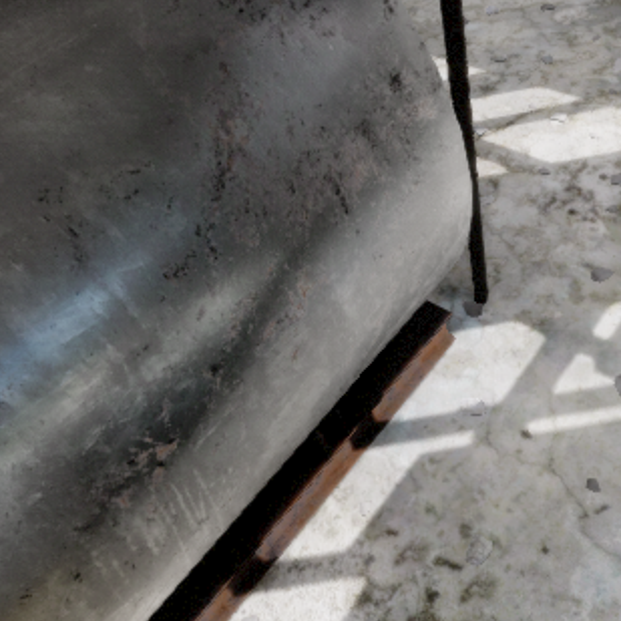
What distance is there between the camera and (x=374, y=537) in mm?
4497

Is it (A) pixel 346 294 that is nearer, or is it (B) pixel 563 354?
(A) pixel 346 294

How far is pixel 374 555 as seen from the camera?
14.5 feet

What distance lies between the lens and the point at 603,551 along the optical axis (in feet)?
13.0

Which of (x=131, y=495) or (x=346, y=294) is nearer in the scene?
(x=131, y=495)

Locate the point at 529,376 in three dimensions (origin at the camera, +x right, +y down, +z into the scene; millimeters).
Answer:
(1758, 530, 4888)

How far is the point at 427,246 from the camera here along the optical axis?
362 cm

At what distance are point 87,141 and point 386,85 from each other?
137 centimetres

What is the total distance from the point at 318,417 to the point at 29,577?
1656 millimetres

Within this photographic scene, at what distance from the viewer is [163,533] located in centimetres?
300

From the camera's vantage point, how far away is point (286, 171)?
2.85 m

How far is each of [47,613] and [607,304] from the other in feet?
14.5

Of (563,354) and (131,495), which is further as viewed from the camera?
(563,354)

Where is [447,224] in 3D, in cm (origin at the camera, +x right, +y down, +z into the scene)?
(82, -50, 368)

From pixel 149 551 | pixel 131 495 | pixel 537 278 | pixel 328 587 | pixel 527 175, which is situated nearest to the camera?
pixel 131 495

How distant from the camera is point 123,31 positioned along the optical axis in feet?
8.65

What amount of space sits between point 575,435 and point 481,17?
6.05 meters

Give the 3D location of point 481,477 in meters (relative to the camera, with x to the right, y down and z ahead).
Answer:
(1.26, 1.22, 4.52)

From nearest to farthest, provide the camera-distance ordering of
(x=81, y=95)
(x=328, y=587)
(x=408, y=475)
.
(x=81, y=95) → (x=328, y=587) → (x=408, y=475)

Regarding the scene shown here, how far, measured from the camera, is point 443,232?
3694 mm

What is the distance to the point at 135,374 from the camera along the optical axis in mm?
2629

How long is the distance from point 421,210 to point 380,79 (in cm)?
71

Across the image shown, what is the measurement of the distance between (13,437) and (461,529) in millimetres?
3018
